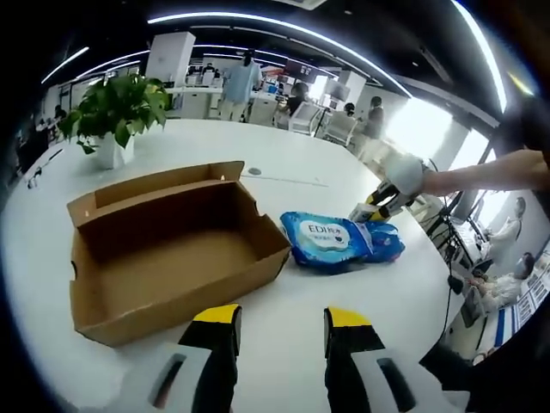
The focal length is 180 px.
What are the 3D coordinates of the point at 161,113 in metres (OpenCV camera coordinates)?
(-0.361, -0.329, 0.368)

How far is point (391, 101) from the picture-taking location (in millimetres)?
3623

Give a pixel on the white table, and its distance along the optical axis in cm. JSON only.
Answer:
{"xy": [300, 172], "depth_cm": 59.6}

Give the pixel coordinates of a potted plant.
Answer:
(115, 112)

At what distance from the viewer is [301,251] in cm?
29.5

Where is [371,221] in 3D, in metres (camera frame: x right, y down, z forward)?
(0.216, -0.007, 0.407)

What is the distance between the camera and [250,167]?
52.8 centimetres

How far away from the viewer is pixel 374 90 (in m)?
3.951

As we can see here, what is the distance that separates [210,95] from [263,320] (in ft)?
11.559

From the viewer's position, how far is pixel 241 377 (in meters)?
0.164

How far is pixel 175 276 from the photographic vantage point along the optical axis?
232 millimetres

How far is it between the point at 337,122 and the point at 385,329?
319.1 cm

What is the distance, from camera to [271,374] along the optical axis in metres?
0.177

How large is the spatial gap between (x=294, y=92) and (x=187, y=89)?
1.804m

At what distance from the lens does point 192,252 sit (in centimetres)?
27.1

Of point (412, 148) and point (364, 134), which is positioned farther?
point (412, 148)

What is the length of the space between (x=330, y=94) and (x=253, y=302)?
12.149ft

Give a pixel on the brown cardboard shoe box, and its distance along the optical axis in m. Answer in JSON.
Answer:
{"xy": [163, 249], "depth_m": 0.255}

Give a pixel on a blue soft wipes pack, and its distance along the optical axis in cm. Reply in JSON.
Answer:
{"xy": [339, 240], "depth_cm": 34.2}

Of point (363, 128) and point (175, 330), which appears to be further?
point (363, 128)
